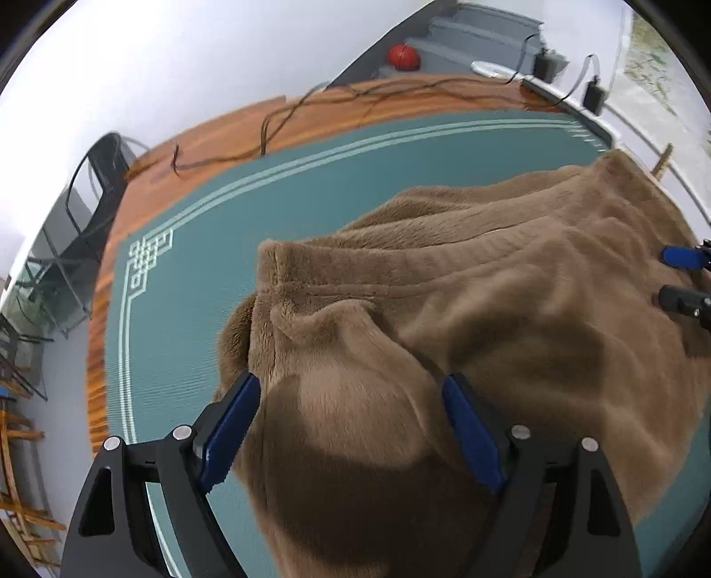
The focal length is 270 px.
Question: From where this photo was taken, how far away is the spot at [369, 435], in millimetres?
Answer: Roughly 107 mm from the viewpoint.

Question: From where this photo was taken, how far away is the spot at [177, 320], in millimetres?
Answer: Roughly 194 mm from the viewpoint.

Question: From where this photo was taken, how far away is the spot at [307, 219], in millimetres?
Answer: Roughly 219 mm from the viewpoint.

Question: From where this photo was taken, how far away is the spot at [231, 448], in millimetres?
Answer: Roughly 78 mm from the viewpoint.

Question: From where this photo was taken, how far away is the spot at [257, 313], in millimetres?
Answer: Roughly 141 mm from the viewpoint.

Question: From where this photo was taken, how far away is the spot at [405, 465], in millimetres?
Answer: Roughly 101 mm from the viewpoint.

